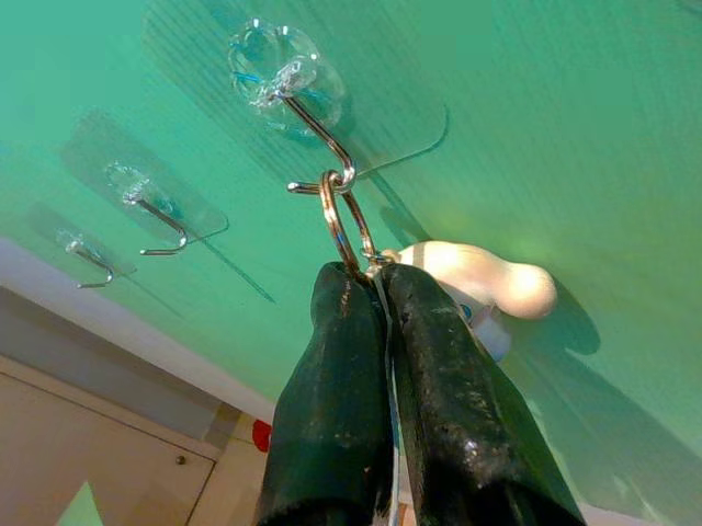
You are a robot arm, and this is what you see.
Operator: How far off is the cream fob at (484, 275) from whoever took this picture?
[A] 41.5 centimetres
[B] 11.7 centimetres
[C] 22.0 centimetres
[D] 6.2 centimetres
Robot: [B] 11.7 centimetres
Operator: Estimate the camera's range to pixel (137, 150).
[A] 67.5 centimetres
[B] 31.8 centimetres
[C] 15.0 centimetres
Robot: [C] 15.0 centimetres
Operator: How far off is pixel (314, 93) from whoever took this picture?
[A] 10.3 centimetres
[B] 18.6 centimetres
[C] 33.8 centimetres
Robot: [A] 10.3 centimetres
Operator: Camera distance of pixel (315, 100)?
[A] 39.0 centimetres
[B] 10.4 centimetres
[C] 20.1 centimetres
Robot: [B] 10.4 centimetres
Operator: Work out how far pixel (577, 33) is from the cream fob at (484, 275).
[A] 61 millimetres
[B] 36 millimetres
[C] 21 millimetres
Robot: [A] 61 millimetres
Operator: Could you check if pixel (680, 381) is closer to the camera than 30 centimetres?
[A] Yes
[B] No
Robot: [A] Yes
